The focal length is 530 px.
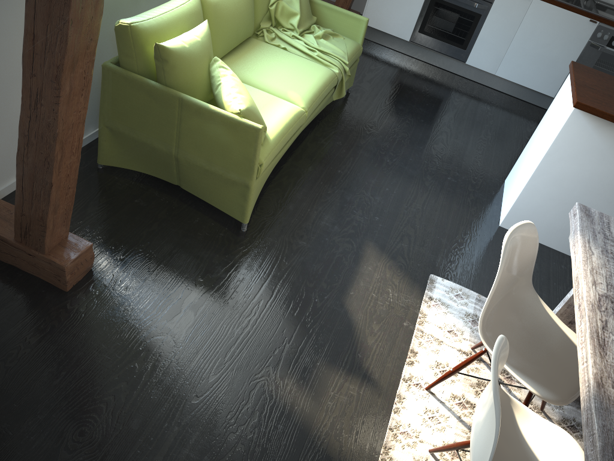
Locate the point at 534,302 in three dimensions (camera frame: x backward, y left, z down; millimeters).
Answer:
(-2236, -957, 304)

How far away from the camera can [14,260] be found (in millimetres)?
2233

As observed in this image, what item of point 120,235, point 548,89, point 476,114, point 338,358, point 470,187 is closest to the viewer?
point 338,358

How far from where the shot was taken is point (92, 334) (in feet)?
6.94

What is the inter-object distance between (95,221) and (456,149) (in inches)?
106

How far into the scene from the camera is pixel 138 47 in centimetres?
247

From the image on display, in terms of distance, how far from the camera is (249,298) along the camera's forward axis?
2.45m

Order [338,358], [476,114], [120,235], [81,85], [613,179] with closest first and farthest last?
[81,85]
[338,358]
[120,235]
[613,179]
[476,114]

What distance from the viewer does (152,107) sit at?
101 inches

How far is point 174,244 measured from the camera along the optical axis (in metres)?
2.59

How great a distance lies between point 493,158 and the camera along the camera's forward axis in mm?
4121

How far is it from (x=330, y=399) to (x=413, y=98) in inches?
124

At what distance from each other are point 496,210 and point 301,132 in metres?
1.42

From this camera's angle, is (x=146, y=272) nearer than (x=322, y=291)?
Yes

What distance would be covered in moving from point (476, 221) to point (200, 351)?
2030 millimetres

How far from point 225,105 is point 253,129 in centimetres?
22

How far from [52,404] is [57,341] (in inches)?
10.7

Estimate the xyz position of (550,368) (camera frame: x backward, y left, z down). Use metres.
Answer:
(-2.02, -0.93, 0.53)

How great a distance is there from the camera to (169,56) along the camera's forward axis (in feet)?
7.95

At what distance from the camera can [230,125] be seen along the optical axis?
2.46 meters

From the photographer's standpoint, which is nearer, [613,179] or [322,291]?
[322,291]

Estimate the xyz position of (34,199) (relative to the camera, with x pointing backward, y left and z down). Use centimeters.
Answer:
(-199, 102, -12)
